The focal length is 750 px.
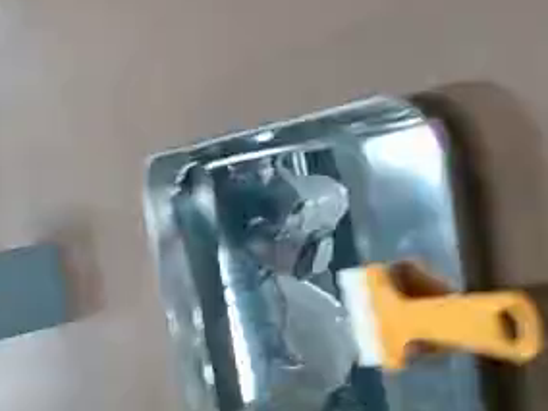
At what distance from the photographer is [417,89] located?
28.4cm

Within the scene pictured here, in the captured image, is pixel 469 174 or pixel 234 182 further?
pixel 234 182

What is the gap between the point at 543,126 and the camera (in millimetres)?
240

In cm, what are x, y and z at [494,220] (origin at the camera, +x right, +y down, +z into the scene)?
(7.6, 0.5, 26.3)

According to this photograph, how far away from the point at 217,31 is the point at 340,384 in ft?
0.648

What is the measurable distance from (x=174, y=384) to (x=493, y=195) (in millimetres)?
355

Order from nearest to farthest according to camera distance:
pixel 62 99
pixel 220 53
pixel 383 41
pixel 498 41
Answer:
pixel 498 41 < pixel 383 41 < pixel 220 53 < pixel 62 99

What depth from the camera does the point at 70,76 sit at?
2.120ft

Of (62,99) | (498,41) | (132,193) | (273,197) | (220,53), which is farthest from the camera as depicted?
(62,99)

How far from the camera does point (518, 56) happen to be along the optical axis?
0.243m

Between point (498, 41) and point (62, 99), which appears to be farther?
point (62, 99)

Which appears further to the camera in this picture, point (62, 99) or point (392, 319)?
point (62, 99)

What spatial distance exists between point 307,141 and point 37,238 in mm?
599

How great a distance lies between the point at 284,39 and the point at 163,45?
142 millimetres

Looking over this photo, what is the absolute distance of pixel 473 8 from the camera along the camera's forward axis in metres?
0.255

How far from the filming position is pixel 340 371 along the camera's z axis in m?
0.359

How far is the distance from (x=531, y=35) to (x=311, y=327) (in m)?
0.189

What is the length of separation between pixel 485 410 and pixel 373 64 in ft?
0.455

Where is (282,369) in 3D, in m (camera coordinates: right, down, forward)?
(0.004, 0.089, 0.410)

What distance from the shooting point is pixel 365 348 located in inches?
13.05

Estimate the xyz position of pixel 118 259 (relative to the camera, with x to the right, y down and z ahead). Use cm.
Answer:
(-12.9, 4.5, 61.5)

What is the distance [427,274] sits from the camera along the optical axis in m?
0.293

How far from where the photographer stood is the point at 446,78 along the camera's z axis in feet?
0.888
